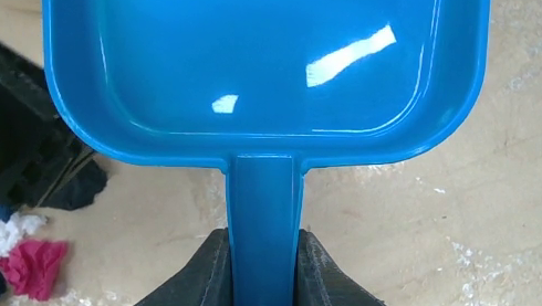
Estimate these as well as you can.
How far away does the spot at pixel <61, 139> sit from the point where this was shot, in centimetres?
Its depth is about 24.6 centimetres.
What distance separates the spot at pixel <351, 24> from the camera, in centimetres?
Roughly 13.7 centimetres from the viewpoint.
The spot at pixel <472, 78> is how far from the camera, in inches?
It's 4.9 inches away.
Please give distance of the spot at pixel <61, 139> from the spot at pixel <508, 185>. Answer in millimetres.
They're about 326 millimetres apart.
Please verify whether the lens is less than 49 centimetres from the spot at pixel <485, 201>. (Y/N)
Y
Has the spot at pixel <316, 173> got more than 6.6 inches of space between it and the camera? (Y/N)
Y
